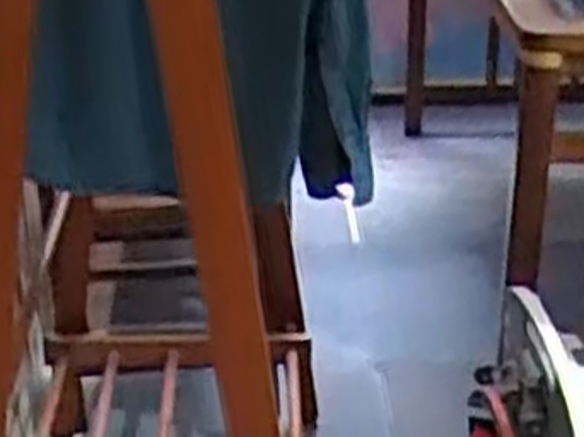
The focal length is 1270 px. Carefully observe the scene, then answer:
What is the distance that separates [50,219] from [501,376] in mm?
686

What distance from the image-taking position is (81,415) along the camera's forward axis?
7.136 ft

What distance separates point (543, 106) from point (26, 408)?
967 mm

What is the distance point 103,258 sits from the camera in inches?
99.43

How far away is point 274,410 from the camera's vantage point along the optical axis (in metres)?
2.099

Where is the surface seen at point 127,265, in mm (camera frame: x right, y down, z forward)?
(-337, 96, 2589)

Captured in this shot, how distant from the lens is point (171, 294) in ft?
8.878

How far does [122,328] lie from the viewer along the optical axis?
8.682 feet

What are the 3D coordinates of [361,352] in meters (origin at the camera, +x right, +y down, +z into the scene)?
(0.139, 0.269, 2.540)

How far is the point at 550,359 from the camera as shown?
1.612 metres

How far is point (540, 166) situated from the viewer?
1960 mm

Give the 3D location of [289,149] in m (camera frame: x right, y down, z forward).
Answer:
(-0.003, -0.091, 1.679)

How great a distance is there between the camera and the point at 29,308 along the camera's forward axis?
1.857 meters

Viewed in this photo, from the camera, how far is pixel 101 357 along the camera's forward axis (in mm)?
2129
